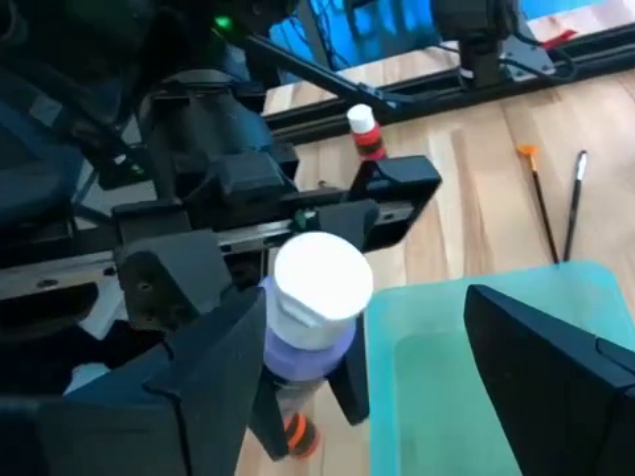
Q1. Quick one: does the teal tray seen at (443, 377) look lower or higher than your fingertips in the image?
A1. lower

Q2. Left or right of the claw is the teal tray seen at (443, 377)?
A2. right

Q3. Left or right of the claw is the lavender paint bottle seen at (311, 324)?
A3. left

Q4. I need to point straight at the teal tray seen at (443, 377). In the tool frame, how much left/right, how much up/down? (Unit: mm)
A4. right by 82 mm; down by 188 mm

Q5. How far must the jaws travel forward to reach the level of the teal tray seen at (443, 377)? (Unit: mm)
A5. 205 mm

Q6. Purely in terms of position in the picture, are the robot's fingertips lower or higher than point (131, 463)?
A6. higher

